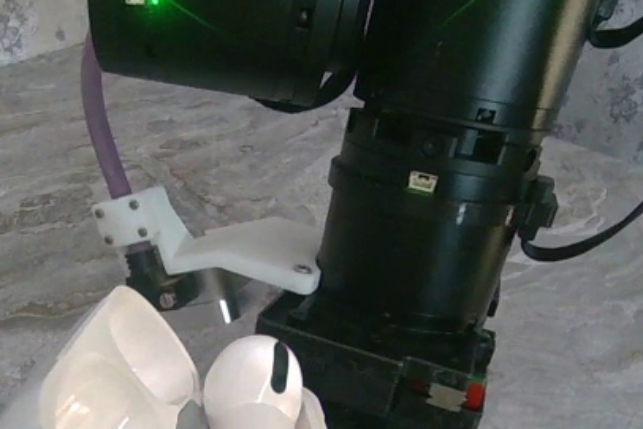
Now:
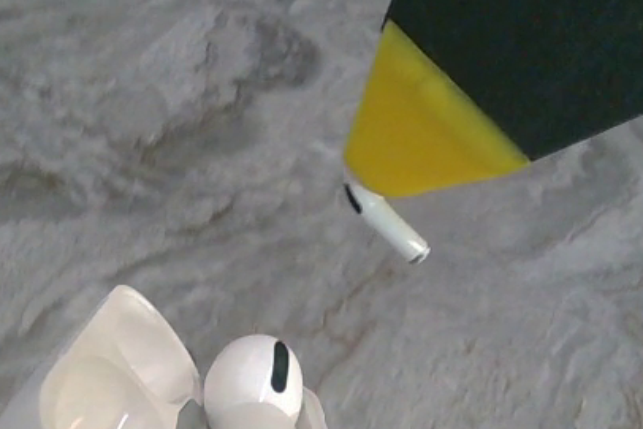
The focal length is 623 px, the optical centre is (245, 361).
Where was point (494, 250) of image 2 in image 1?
[583, 360]
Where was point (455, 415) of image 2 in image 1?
out of view
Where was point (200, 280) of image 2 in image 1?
hidden
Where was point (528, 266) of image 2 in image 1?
[612, 376]
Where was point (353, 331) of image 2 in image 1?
hidden
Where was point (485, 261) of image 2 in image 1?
[573, 369]
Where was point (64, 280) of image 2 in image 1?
hidden
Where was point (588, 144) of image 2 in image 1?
out of view
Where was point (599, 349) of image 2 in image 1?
out of view
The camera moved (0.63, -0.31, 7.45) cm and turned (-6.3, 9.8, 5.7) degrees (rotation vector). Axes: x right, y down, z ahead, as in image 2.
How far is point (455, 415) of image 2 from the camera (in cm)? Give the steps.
Match in image 1: out of view, so can't triangulate
Estimated depth ≈ 22.5 cm
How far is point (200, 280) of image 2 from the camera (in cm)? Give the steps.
Match in image 1: hidden, so can't triangulate
Estimated depth ≈ 25.2 cm
